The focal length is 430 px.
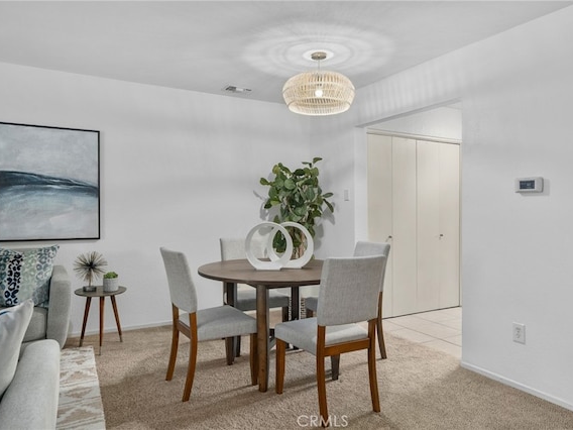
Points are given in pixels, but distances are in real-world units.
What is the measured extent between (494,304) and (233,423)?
1961 mm

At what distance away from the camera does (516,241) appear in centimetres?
288

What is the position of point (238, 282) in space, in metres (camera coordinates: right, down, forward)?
(-0.30, 0.42, 2.67)

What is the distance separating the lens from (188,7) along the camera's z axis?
264 centimetres

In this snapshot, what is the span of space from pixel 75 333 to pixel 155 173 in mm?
1682

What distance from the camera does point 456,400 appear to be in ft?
8.70

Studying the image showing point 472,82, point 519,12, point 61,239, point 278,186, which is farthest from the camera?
point 278,186

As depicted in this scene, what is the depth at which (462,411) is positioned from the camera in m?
2.50

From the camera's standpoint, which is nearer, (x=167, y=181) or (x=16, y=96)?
(x=16, y=96)

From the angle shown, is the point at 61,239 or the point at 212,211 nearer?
the point at 61,239

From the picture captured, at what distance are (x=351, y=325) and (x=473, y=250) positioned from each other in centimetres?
121

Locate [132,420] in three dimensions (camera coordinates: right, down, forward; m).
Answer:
(-0.85, 1.14, 2.38)

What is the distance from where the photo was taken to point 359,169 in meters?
4.47

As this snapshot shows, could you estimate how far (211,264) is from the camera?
11.1 feet

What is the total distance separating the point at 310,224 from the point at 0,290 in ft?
9.39

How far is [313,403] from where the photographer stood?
258 centimetres

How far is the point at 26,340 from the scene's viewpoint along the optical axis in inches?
118

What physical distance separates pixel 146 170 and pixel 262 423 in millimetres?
2816

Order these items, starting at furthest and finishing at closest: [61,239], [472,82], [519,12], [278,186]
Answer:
[278,186] → [61,239] → [472,82] → [519,12]

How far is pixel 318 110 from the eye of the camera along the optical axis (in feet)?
10.9

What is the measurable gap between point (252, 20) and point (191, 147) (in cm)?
197

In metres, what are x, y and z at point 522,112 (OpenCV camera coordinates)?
(1.56, -0.68, 2.85)

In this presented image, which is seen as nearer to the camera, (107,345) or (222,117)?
(107,345)
